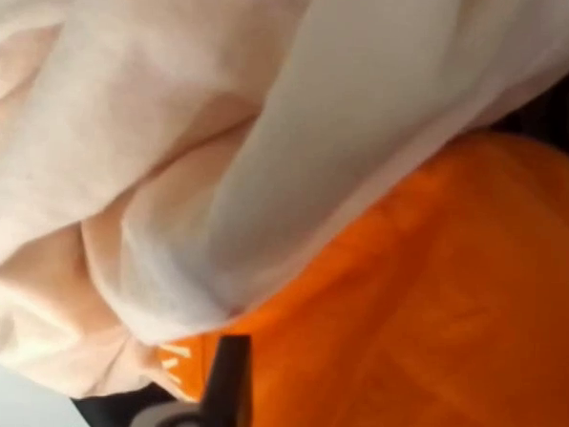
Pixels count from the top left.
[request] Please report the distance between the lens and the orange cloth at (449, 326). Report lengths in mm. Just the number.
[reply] 132
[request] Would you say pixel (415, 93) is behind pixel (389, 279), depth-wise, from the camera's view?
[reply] No.
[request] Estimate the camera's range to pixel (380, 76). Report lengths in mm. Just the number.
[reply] 111
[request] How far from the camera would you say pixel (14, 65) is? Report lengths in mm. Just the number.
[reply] 208
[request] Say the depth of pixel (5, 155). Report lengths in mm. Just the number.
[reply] 163
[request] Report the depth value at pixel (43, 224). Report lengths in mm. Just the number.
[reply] 164
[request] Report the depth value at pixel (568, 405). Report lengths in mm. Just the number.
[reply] 120
